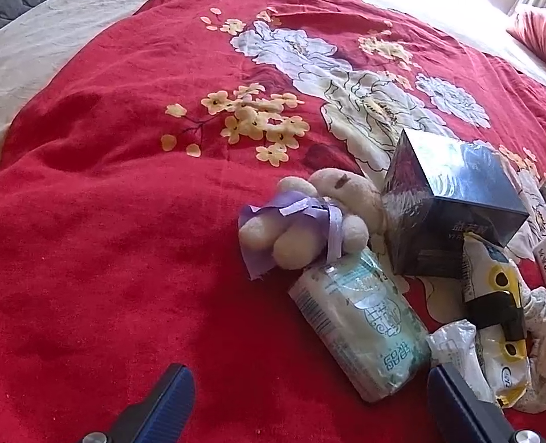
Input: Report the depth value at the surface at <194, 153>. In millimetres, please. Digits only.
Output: 264
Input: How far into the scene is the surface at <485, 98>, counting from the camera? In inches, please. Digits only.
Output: 16.9
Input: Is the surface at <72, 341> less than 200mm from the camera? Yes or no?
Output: yes
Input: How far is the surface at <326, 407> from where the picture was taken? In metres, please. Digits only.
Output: 0.153
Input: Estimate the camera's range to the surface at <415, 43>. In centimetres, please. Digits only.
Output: 48.9
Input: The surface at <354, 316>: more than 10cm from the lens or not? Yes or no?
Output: yes
